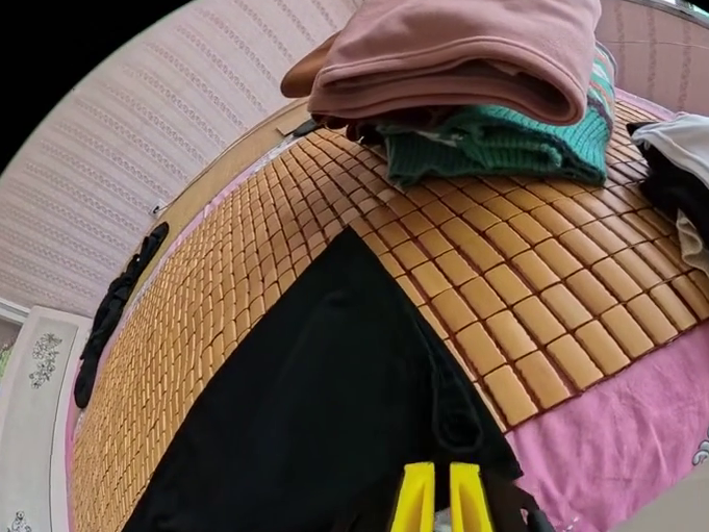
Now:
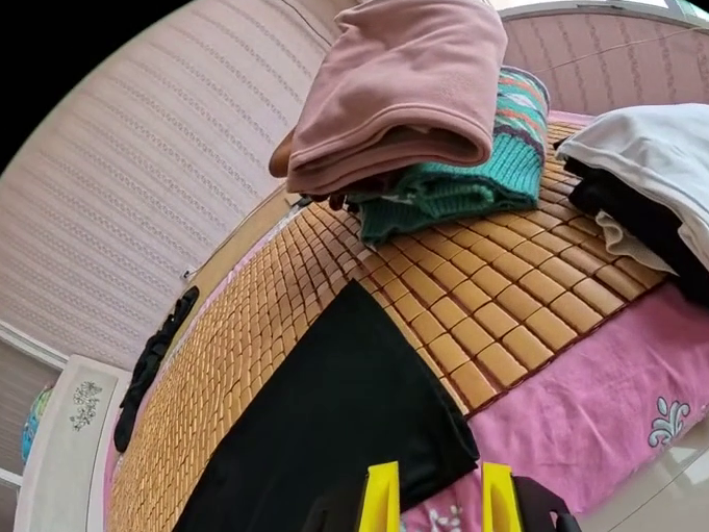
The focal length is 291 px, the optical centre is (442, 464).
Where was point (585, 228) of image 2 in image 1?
[656, 224]
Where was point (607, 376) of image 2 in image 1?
[677, 396]
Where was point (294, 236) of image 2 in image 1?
[288, 167]
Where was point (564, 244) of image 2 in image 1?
[637, 236]
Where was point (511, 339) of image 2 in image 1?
[585, 335]
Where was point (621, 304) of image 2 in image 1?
[693, 322]
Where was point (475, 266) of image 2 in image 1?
[538, 235]
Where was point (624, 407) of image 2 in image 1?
[686, 430]
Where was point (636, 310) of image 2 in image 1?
[705, 332]
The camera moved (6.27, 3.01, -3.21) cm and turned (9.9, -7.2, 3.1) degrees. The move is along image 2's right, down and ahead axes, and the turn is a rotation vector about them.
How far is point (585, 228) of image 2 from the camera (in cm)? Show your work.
In image 1: (656, 224)
Lens distortion: too large to triangulate
Depth ≈ 20.2 cm
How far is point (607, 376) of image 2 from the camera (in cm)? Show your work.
In image 1: (677, 396)
Lens distortion: too large to triangulate
Depth ≈ 17.3 cm
